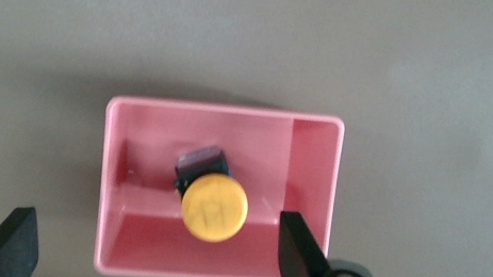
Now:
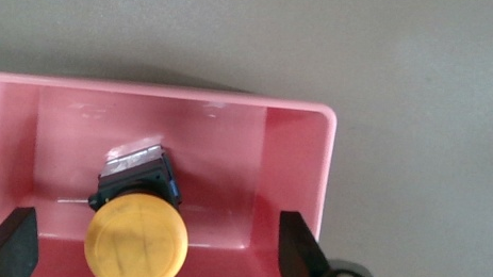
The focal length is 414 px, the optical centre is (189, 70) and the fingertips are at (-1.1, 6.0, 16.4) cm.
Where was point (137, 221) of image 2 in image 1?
[216, 192]
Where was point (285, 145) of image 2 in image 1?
[307, 146]
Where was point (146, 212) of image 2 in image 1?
[222, 186]
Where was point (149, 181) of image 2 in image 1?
[216, 170]
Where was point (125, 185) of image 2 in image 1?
[200, 172]
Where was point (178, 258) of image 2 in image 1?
[242, 216]
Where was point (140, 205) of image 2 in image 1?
[218, 181]
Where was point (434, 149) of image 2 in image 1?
[420, 149]
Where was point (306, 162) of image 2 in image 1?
[322, 159]
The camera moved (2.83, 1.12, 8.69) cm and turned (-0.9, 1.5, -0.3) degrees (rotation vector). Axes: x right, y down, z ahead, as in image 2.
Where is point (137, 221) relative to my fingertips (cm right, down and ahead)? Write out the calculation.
In image 1: (216, 192)
Lens distortion: small
Corrected for the turn = (216, 192) rotated by (0.9, -1.5, 0.3) degrees = (204, 185)
Parallax in x = 204 − 137 = 67 px
Pixels from centre = 204 − 189 = 15 px
Depth = (focal length × move right − pixels from centre × move ahead) ÷ parallax = (414 × 2.83 − 15 × 8.69) ÷ 67 = (1171.62 − 130.35) ÷ 67 = 1041.27 ÷ 67 = 15.5 cm
Right of the camera = (x − centre x) × depth ÷ focal length = (137 − 189) × 15.5 ÷ 414 = -1.9 cm
Down from the camera = (y − centre y) × depth ÷ focal length = (221 − 70) × 15.5 ÷ 414 = 5.7 cm
From the fingertips = (right, down, depth) − fingertips = (-1.9, 5.7, 15.5) − (-1.1, 6.0, 16.4) = (-0.8, -0.3, -0.9) cm
Between the fingers? yes
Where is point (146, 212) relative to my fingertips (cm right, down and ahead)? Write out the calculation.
In image 1: (222, 186)
Lens distortion: small
Corrected for the turn = (222, 186) rotated by (0.9, -1.5, 0.3) degrees = (210, 179)
Parallax in x = 210 − 146 = 64 px
Pixels from centre = 210 − 189 = 21 px
Depth = (focal length × move right − pixels from centre × move ahead) ÷ parallax = (414 × 2.83 − 21 × 8.69) ÷ 64 = (1171.62 − 182.49) ÷ 64 = 989.13 ÷ 64 = 15.5 cm
Right of the camera = (x − centre x) × depth ÷ focal length = (146 − 189) × 15.5 ÷ 414 = -1.6 cm
Down from the camera = (y − centre y) × depth ÷ focal length = (212 − 70) × 15.5 ÷ 414 = 5.3 cm
From the fingertips = (right, down, depth) − fingertips = (-1.6, 5.3, 15.5) − (-1.1, 6.0, 16.4) = (-0.5, -0.7, -0.9) cm
Between the fingers? yes
